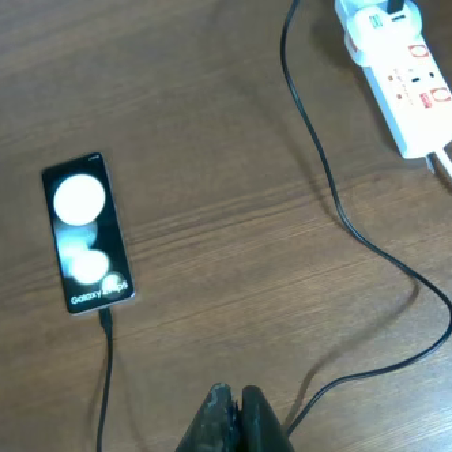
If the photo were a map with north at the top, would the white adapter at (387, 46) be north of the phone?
yes

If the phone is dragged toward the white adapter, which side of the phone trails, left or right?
left

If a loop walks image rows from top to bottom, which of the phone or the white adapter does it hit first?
the white adapter

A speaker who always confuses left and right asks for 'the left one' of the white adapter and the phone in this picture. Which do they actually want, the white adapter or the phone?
the white adapter

